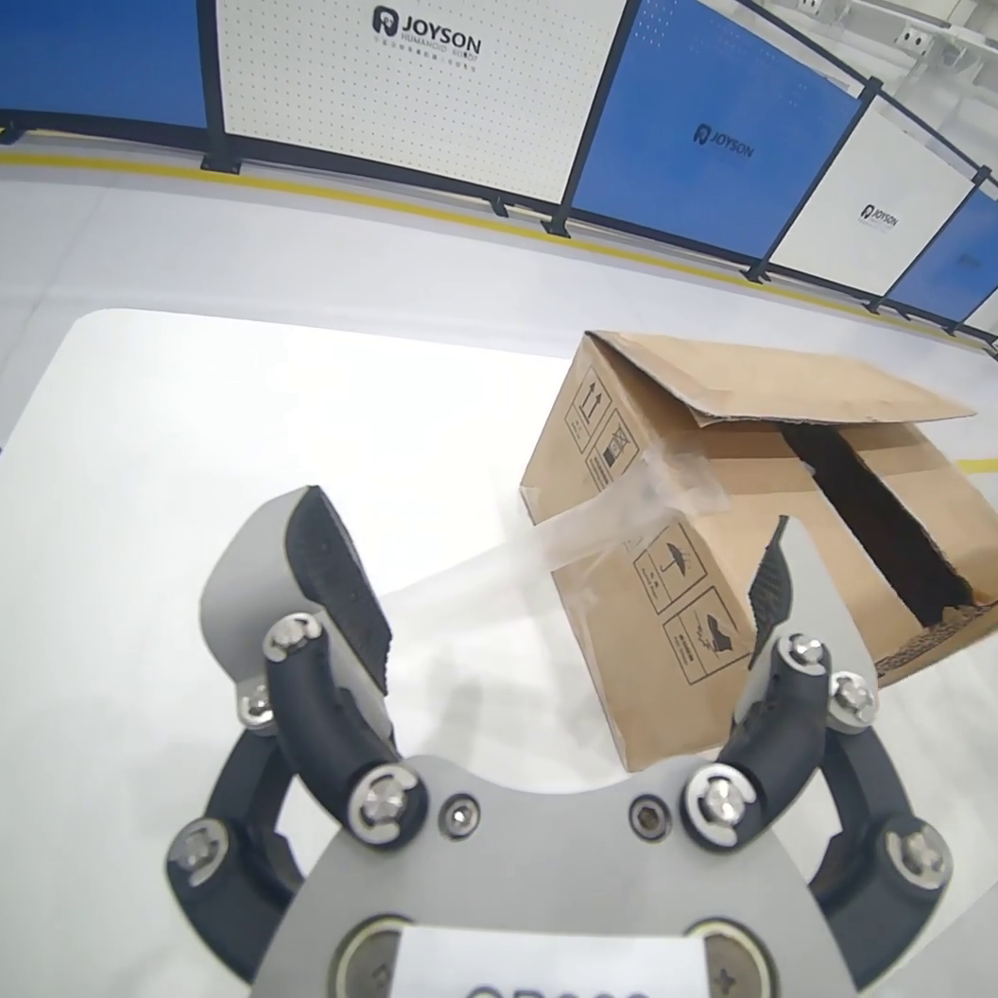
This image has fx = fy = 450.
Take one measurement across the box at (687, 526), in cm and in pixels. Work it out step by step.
True size ≈ 31.0 cm
Endpoints: (555, 576), (925, 438)
Apparent size = √((925 - 555)² + (576 - 438)²) = 395 px
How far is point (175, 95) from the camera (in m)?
1.530
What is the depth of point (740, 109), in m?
2.089
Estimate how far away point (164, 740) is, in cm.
22.3
